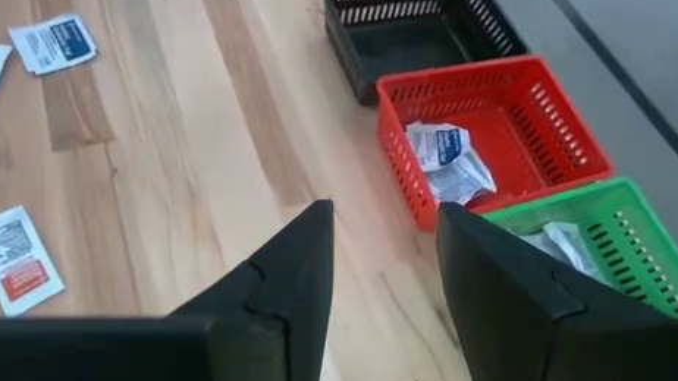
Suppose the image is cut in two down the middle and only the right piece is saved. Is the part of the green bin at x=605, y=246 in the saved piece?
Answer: Yes
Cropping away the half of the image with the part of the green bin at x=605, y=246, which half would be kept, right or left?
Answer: Left
